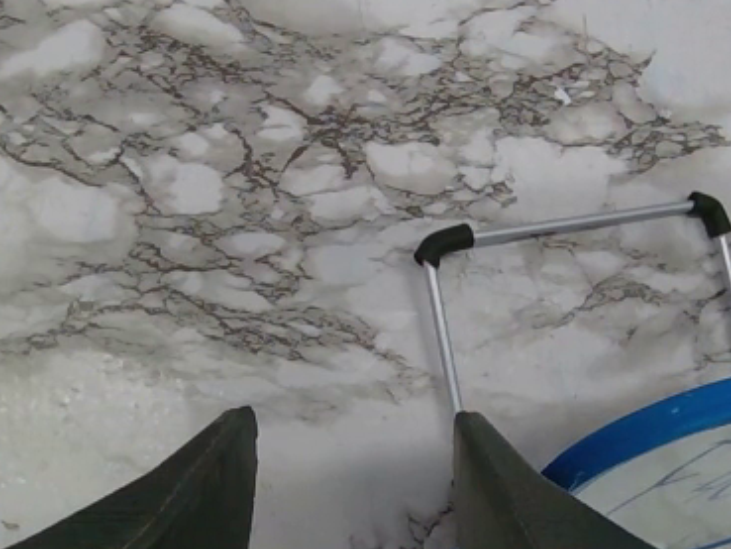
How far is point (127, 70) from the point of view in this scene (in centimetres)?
31.1

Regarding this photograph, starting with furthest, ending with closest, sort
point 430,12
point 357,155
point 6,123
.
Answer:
1. point 430,12
2. point 357,155
3. point 6,123

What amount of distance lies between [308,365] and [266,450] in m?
0.04

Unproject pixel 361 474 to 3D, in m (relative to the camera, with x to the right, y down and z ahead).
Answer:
(-0.002, 0.079, 0.300)

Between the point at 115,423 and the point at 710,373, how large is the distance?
0.842 ft

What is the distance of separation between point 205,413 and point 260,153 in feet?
0.34

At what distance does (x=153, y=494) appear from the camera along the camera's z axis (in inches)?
3.96

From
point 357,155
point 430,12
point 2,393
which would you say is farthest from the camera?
point 430,12

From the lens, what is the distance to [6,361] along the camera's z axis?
0.28m

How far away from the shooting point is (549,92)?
1.170ft

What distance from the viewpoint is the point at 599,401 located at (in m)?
0.33

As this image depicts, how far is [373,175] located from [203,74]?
0.08 m

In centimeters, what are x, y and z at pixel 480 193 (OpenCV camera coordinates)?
(5.0, -3.5, 33.7)

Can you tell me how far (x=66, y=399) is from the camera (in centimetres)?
28.0

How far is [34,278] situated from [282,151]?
10.6cm

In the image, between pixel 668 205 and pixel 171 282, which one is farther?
pixel 668 205

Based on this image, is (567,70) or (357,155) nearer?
(357,155)

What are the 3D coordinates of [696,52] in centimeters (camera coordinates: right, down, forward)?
(16.2, -10.8, 38.3)

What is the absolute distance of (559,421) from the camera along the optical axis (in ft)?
1.06

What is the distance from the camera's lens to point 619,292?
343mm

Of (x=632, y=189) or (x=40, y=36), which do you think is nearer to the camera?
(x=40, y=36)

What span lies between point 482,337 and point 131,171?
15.4 cm

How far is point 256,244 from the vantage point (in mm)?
309
